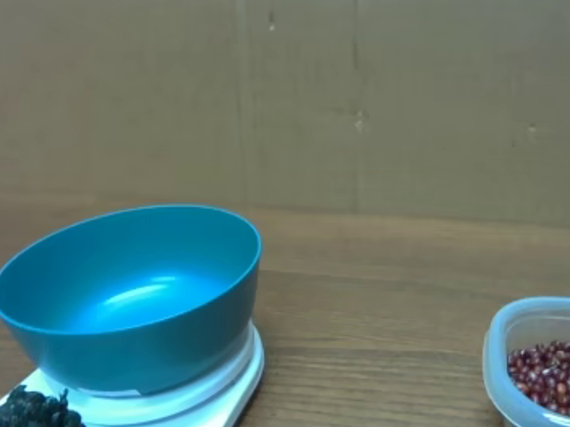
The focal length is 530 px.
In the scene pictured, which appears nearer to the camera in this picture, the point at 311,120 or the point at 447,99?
the point at 447,99

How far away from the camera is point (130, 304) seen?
1.348 ft

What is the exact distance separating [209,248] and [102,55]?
0.404 metres

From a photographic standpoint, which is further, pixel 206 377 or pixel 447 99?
pixel 447 99

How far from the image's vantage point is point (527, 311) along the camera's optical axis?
0.311 metres

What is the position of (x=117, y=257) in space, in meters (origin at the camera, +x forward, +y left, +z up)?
(0.421, 0.130, -0.035)

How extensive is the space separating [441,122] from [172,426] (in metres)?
0.423

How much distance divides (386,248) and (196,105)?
303 mm

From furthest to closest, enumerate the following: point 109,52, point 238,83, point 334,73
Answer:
point 109,52
point 238,83
point 334,73

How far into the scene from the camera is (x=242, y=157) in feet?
2.229

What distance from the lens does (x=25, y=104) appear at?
769 mm

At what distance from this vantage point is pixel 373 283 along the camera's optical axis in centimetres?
49.0

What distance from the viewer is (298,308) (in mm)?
463

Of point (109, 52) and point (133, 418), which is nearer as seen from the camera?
point (133, 418)

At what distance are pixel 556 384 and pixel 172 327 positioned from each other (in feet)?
0.705

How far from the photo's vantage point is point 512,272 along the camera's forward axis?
19.21 inches

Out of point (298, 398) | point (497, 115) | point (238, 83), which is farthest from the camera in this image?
point (238, 83)

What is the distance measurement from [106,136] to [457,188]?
0.471 metres

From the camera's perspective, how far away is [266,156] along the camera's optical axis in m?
0.667

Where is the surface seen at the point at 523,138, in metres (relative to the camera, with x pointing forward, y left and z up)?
(0.551, -0.259, 0.082)

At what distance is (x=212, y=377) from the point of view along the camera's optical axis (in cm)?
32.8

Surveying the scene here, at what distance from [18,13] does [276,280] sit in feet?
1.681

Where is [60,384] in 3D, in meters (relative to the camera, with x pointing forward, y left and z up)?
(0.317, 0.132, -0.101)
